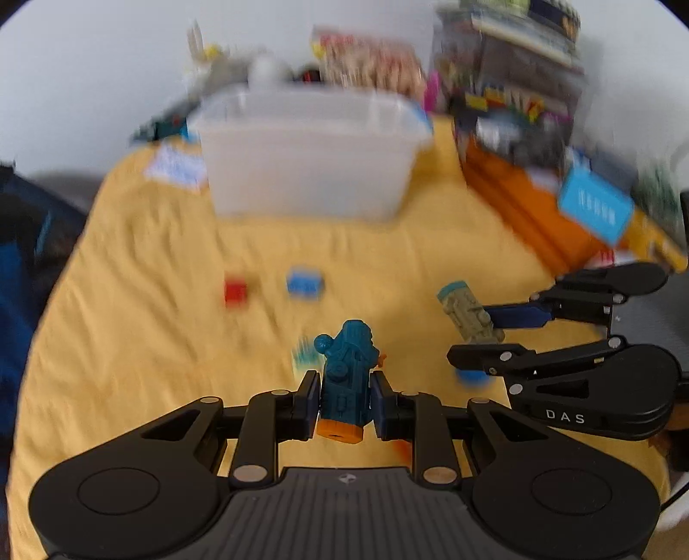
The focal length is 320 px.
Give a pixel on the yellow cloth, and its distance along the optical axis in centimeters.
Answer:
(142, 345), 24.3 centimeters

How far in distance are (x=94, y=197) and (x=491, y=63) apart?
1066mm

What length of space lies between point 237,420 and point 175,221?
0.360 metres

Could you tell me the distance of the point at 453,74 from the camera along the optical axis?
0.522 m

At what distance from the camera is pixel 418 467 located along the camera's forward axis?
6.3cm

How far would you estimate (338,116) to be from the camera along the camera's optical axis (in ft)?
1.401

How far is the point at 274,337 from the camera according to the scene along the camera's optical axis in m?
0.275

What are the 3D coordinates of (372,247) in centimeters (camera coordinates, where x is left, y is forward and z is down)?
(-3.4, 37.7, -7.0)

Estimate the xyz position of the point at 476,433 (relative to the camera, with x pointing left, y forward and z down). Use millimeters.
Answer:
(-39, 83, 37)

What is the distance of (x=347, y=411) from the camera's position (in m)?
0.136

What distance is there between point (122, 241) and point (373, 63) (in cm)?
54.2

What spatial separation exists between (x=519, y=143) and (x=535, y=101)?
0.255 metres

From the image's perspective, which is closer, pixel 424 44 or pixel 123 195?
pixel 123 195

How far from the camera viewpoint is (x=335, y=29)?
53.2cm

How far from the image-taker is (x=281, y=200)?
372mm

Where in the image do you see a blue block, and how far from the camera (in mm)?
[305,283], 306 mm

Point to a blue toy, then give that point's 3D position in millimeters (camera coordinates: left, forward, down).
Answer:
(348, 375), at (-2, 146, 32)

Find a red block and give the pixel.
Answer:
(236,292)

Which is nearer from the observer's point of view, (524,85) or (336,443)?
(336,443)

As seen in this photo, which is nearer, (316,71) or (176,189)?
(176,189)

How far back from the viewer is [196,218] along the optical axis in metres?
0.377

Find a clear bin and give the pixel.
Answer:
(308, 155)
